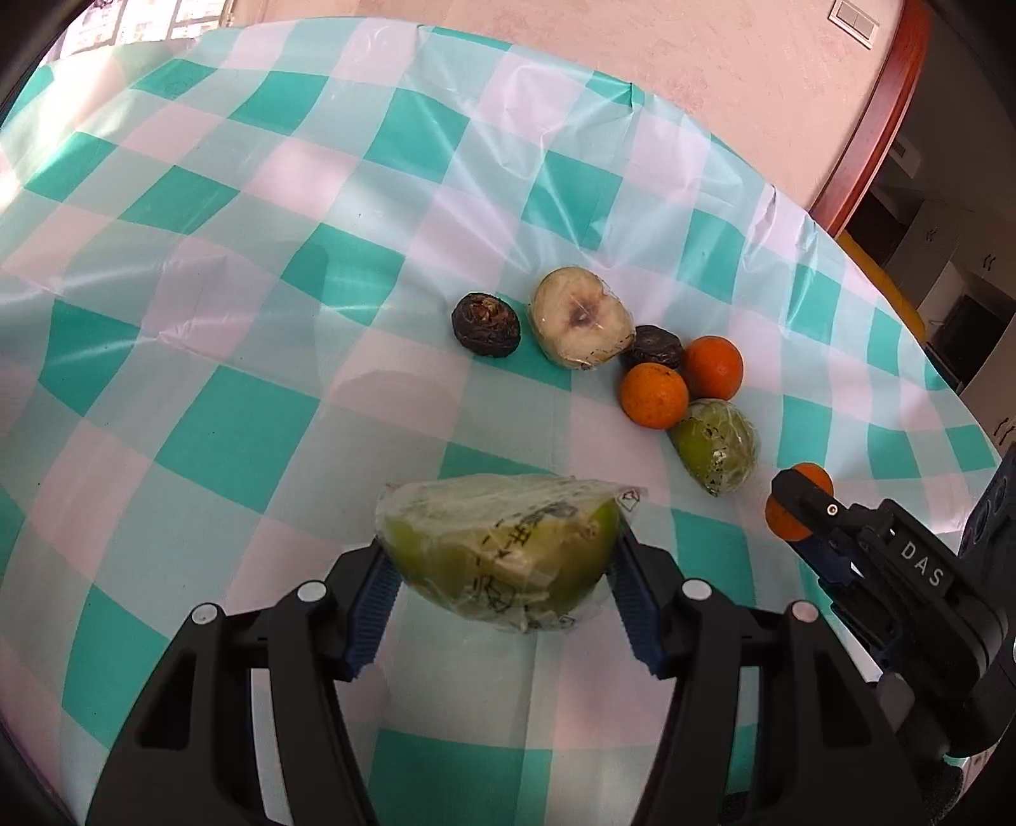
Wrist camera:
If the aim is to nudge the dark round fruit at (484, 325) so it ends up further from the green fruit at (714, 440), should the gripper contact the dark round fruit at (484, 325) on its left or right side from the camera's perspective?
Right
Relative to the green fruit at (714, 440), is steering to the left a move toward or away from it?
Away from
